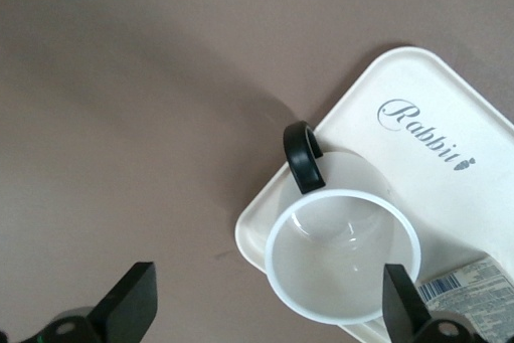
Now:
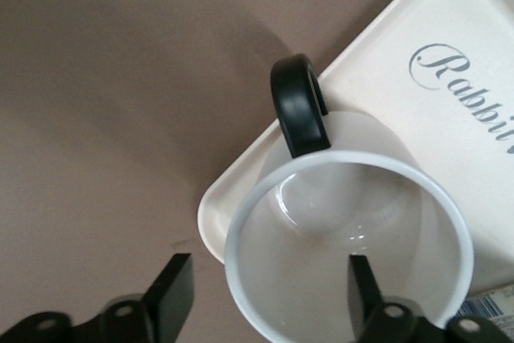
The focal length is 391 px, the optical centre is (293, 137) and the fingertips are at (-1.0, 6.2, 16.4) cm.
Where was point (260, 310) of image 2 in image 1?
[290, 295]
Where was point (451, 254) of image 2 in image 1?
[408, 252]
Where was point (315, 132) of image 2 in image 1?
[314, 177]
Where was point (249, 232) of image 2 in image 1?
[278, 246]
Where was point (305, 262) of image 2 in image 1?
[316, 260]
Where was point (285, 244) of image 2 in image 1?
[302, 249]
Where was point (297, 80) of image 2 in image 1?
[300, 144]
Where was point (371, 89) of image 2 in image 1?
[352, 133]
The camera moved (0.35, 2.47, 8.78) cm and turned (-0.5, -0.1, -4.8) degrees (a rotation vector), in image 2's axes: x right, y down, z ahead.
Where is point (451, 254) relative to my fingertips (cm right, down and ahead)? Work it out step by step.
In image 1: (408, 252)
Lens distortion: small
Corrected for the turn = (408, 252) rotated by (0.5, 0.1, 4.8) degrees = (399, 258)
Parallax in x = 399 - 451 = -52 px
Pixels from centre = 399 - 293 = 106 px
Depth = (focal length · move right - pixels from centre · move ahead) / parallax = (391 · 0.35 - 106 · 8.78) / (-52) = (136.85 - 930.68) / (-52) = -793.83 / (-52) = 15.3 cm
Right of the camera = (x - centre x) · depth / focal length = (451 - 293) · 15.3 / 391 = 6.2 cm
Down from the camera = (y - centre y) · depth / focal length = (254 - 137) · 15.3 / 391 = 4.6 cm
Offset = (right, down, depth) - fingertips = (6.2, 4.6, 15.3) - (-1.0, 6.2, 16.4) = (7.2, -1.6, -1.1) cm
Would the fingertips close on that exact spot? no
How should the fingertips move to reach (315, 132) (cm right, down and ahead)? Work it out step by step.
In image 1: (314, 177)
Lens distortion: small
Corrected for the turn = (314, 177) rotated by (0.5, 0.1, 4.8) degrees = (311, 175)
Parallax in y = 175 - 132 = 43 px
Pixels from centre = 175 - 137 = 38 px
Depth = (focal length · move down - pixels from centre · move ahead) / parallax = (391 · 2.47 - 38 · 8.78) / 43 = (965.77 - 333.64) / 43 = 632.13 / 43 = 14.7 cm
Right of the camera = (x - centre x) · depth / focal length = (315 - 293) · 14.7 / 391 = 0.8 cm
Down from the camera = (y - centre y) · depth / focal length = (132 - 137) · 14.7 / 391 = -0.2 cm
Offset = (right, down, depth) - fingertips = (0.8, -0.2, 14.7) - (-1.0, 6.2, 16.4) = (1.8, -6.4, -1.7) cm
Would the fingertips close on that exact spot? no
